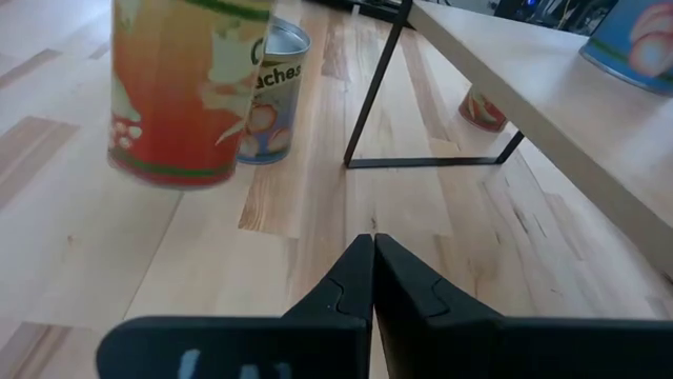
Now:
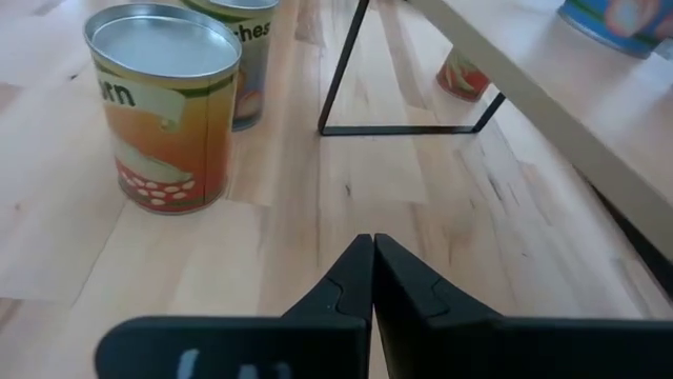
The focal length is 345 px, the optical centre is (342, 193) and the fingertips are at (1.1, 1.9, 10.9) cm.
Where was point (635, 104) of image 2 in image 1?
[662, 147]
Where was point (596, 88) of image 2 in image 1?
[619, 129]
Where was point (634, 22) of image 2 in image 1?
[659, 62]
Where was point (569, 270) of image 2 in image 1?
[602, 307]
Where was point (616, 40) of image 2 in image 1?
[642, 80]
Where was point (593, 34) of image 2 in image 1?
[618, 73]
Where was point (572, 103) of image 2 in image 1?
[590, 144]
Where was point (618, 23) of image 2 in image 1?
[643, 63]
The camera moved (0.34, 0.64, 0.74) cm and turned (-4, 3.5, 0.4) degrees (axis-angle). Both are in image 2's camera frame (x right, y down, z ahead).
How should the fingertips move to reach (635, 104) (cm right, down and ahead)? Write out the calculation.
Match in image 1: (662, 147)
Lens distortion: small
Corrected for the turn = (662, 147) rotated by (4, -3.5, -0.4) degrees = (628, 123)
Disparity in y = 123 - 104 = 19 px
Pixels from centre = 123 - 193 = -70 px
Depth = (focal length · move down - pixels from centre · move ahead) / disparity = (345 · 0.64 - (-70) · 0.74) / 19 = (220.8 - (-51.8)) / 19 = 272.6 / 19 = 14.3 cm
Right of the camera ≈ 12.3 cm
Down from the camera ≈ -3.8 cm
From the fingertips = (right, down, depth) - fingertips = (12.3, -3.8, 14.3) - (1.1, 1.9, 10.9) = (11.2, -5.7, 3.4) cm
Would closing now pinch that exact spot? no
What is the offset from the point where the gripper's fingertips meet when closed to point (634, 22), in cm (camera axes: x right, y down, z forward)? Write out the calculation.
Match in image 1: (659, 62)
Lens distortion: small
Corrected for the turn = (659, 62) rotated by (4, -3.5, -0.4) degrees = (629, 39)
Disparity in y = 39 - 22 = 17 px
Pixels from centre = 39 - 193 = -154 px
Depth = (focal length · move down - pixels from centre · move ahead) / disparity = (345 · 0.64 - (-154) · 0.74) / 17 = (220.8 - (-113.96)) / 17 = 334.76 / 17 = 19.7 cm
Right of the camera ≈ 16.9 cm
Down from the camera ≈ -9.9 cm
From the fingertips = (right, down, depth) - fingertips = (16.9, -9.9, 19.7) - (1.1, 1.9, 10.9) = (15.8, -11.8, 8.8) cm
Would closing now pinch that exact spot? no
